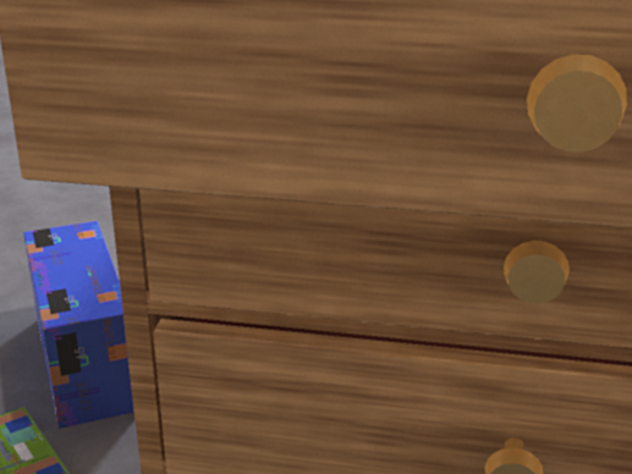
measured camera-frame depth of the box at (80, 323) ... 74.0 cm.
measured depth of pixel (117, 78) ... 31.9 cm.
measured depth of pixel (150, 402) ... 53.2 cm.
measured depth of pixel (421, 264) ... 44.7 cm.
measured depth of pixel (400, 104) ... 30.4 cm.
